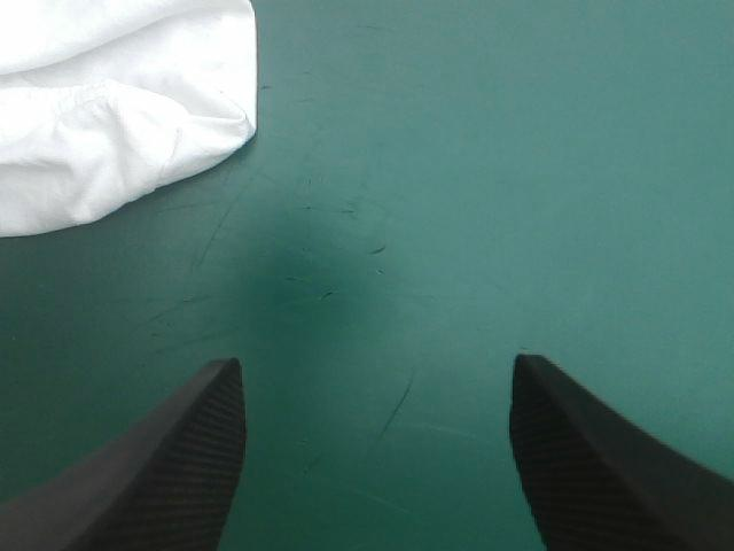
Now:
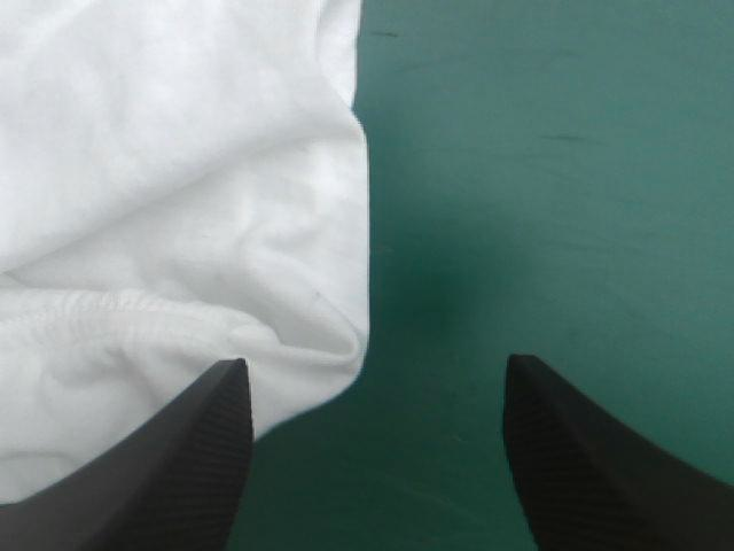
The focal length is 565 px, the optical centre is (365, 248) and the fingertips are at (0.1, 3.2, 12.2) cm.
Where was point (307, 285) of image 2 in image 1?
[215, 87]
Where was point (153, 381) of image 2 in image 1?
[126, 132]
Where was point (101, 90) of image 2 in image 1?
out of view
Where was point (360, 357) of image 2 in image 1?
[246, 122]
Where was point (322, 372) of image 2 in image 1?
[218, 129]
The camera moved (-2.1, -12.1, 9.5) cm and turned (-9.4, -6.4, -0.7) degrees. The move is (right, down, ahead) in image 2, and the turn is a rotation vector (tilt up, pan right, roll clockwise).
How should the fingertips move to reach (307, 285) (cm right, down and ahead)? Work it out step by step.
In image 1: (215, 87)
Lens distortion: small
Corrected for the turn = (215, 87) rotated by (9.4, 6.4, 0.7) degrees = (276, -15)
Disparity in y = -15 - 285 = -300 px
Pixels from centre = -15 - 248 = -263 px
Depth = (focal length · move down - pixels from centre · move ahead) / disparity = (565 · (-12.1) - (-263) · 9.5) / (-300) = (-6836.5 - (-2498.5)) / (-300) = -4338 / (-300) = 14.5 cm
Right of the camera = (x - centre x) · depth / focal length = (307 - 365) · 14.5 / 565 = -1.5 cm
Down from the camera = (y - centre y) · depth / focal length = (285 - 248) · 14.5 / 565 = 0.9 cm
From the fingertips = (right, down, depth) - fingertips = (-1.5, 0.9, 14.5) - (0.1, 3.2, 12.2) = (-1.6, -2.3, 2.3) cm
Is that point where the fingertips would close? no
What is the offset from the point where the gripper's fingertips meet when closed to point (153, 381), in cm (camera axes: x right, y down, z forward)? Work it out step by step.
In image 1: (126, 132)
Lens distortion: small
Corrected for the turn = (126, 132) rotated by (9.4, 6.4, 0.7) degrees = (190, 35)
Disparity in y = 35 - 381 = -346 px
Pixels from centre = 35 - 248 = -213 px
Depth = (focal length · move down - pixels from centre · move ahead) / disparity = (565 · (-12.1) - (-213) · 9.5) / (-346) = (-6836.5 - (-2023.5)) / (-346) = -4813 / (-346) = 13.9 cm
Right of the camera = (x - centre x) · depth / focal length = (153 - 365) · 13.9 / 565 = -5.2 cm
Down from the camera = (y - centre y) · depth / focal length = (381 - 248) · 13.9 / 565 = 3.3 cm
From the fingertips = (right, down, depth) - fingertips = (-5.2, 3.3, 13.9) - (0.1, 3.2, 12.2) = (-5.3, 0.1, 1.7) cm
Is that point where the fingertips would close? no
